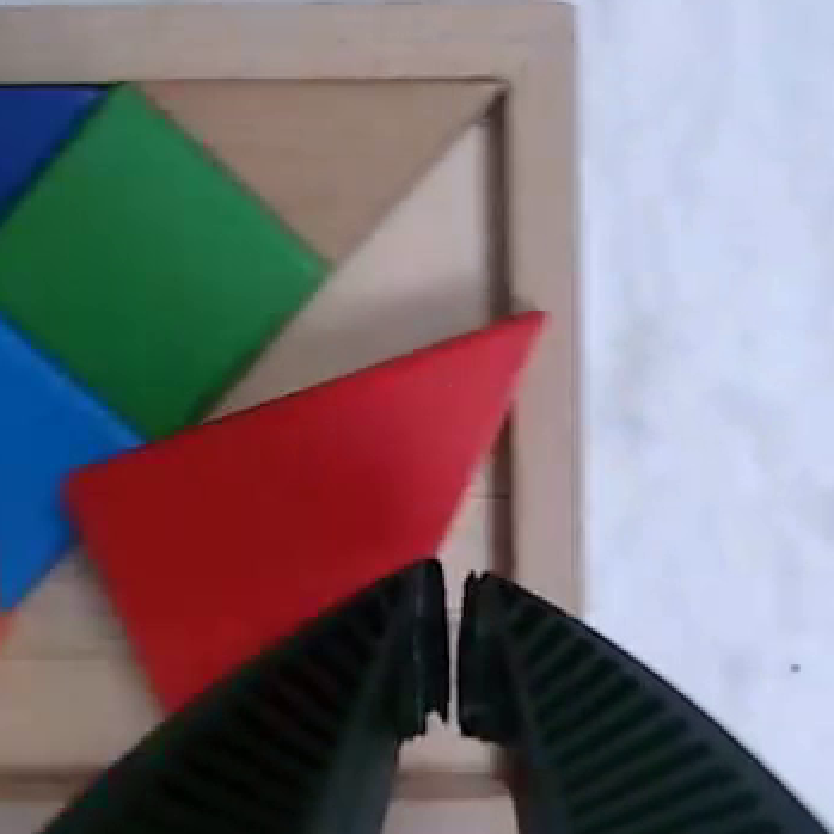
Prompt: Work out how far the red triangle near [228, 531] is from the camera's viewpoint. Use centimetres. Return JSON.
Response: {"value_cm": 15.4}

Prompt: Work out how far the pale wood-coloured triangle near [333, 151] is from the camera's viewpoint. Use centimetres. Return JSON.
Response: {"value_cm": 14.8}

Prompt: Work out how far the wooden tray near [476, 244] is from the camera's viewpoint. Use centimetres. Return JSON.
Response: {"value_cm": 15.1}

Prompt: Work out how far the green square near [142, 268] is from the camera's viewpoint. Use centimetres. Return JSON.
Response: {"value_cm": 14.8}

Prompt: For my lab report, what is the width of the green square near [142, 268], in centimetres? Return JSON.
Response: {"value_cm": 3.7}

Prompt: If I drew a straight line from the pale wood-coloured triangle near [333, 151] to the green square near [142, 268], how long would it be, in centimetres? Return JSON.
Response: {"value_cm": 3.1}

